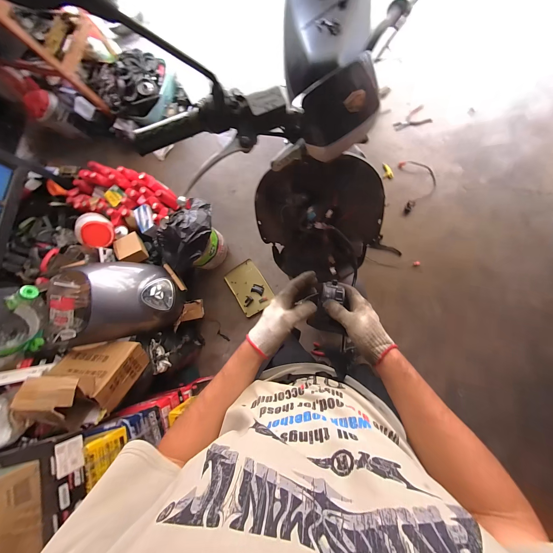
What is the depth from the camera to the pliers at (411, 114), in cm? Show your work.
Edges: (392, 126), (424, 107)
True size across the view ≈ 21.3 cm
Size in pixels = √((424 − 392)² + (126 − 107)²) = 37 px
Focal length ≈ 250 px
Distance = focal length × true size / size in pixels = 250 × 21.3 / 37 = 143.9 cm
